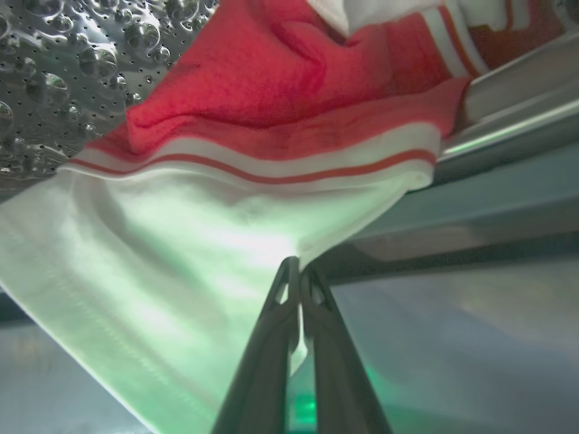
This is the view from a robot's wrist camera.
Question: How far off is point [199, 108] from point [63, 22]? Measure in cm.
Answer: 21.5 cm.

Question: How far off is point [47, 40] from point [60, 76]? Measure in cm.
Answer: 3.1 cm.

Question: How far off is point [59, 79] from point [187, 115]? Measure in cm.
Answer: 18.2 cm.

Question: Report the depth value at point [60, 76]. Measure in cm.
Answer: 21.9 cm.

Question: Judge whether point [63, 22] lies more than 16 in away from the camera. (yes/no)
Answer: No.

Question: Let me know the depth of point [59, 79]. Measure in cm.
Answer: 21.8 cm.

